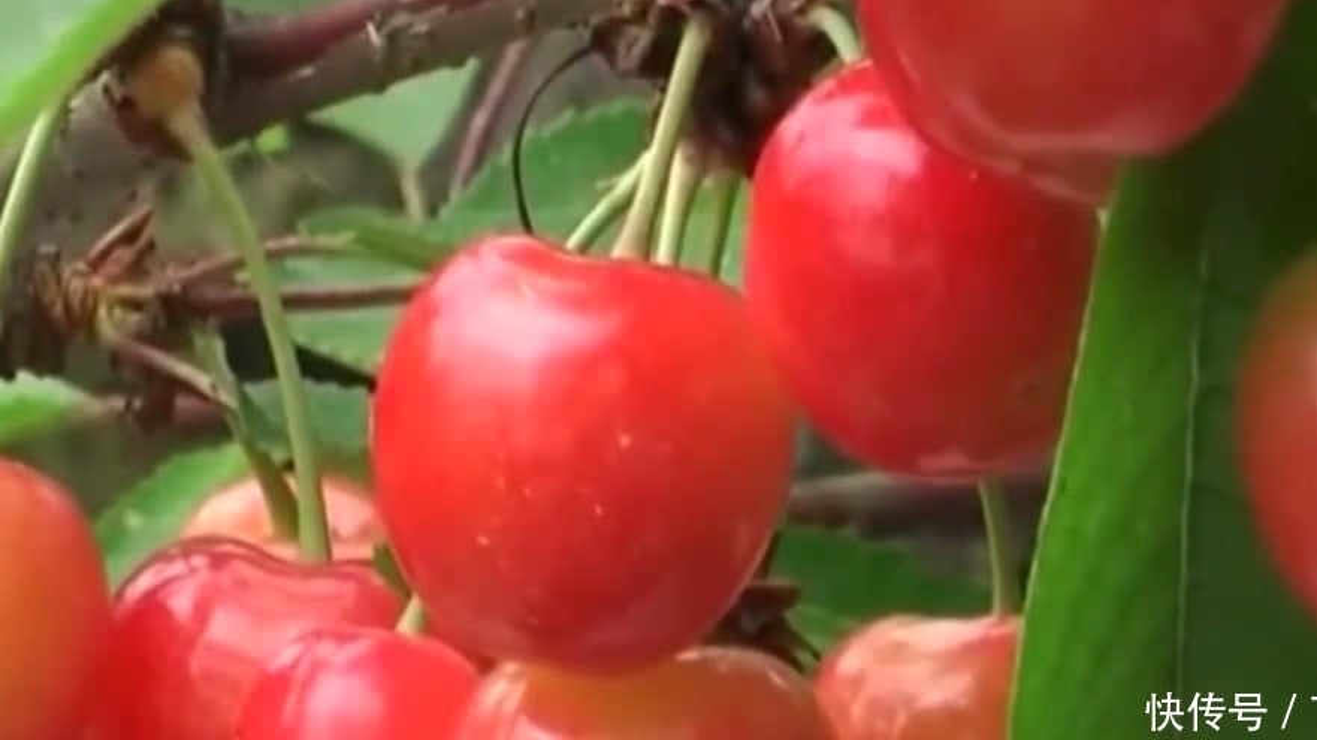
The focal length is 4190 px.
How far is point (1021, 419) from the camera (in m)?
0.212
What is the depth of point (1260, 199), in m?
0.206
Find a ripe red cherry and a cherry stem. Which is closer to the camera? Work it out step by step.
Ripe red cherry: pixel (577, 455), depth ≈ 20.4 cm
Cherry stem: pixel (272, 326), depth ≈ 24.7 cm
Compare the depths: 20.4 < 24.7
Closer to the camera: ripe red cherry
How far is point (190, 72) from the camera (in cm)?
25.1
